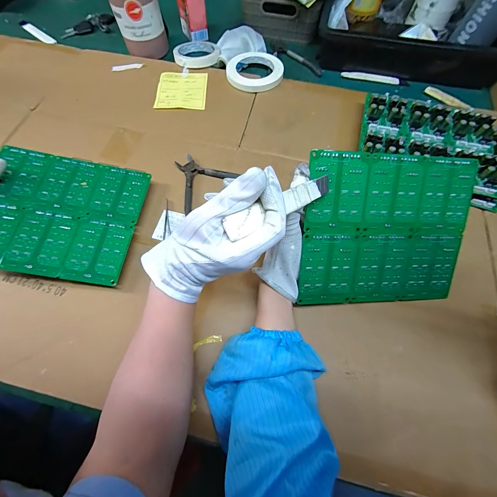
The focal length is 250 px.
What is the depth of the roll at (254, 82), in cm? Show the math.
Endpoints: (226, 72), (283, 72)
Actual span ≈ 11.7 cm
Span in the image = 283 − 226 = 57 px
Distance = focal length × actual span / span in the image = 250 × 11.7 / 57 = 51.3 cm
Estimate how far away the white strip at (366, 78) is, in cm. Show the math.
Endpoints: (340, 73), (399, 82)
Actual span ≈ 12.5 cm
Span in the image = √((399 − 340)² + (82 − 73)²) = 60 px
Distance = focal length × actual span / span in the image = 250 × 12.5 / 60 = 52.1 cm
